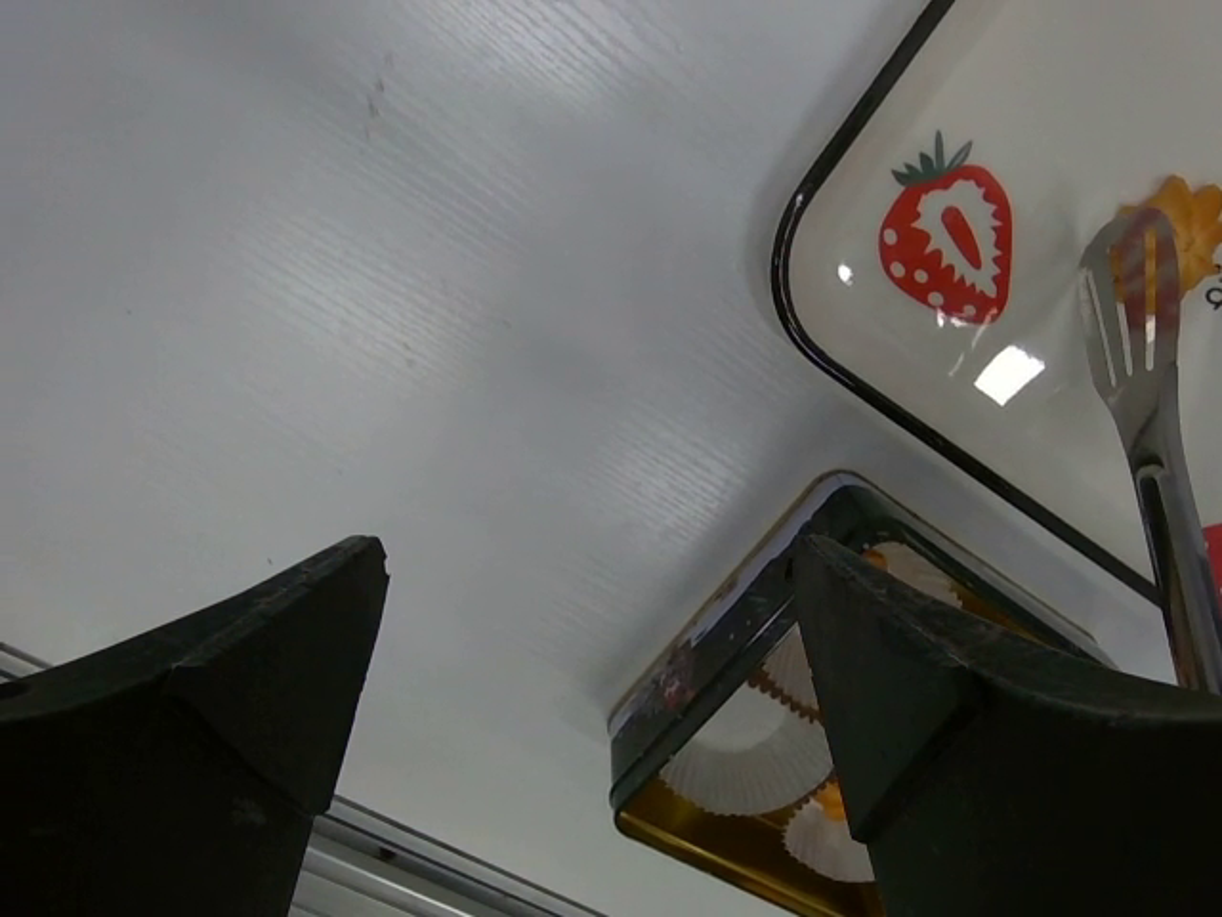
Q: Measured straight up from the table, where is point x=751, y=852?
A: 4.1 cm
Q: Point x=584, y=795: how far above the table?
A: 0.0 cm
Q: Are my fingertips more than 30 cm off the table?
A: no
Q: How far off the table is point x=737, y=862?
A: 4.7 cm
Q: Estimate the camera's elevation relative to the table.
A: 27.1 cm
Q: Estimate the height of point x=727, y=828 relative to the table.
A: 3.8 cm
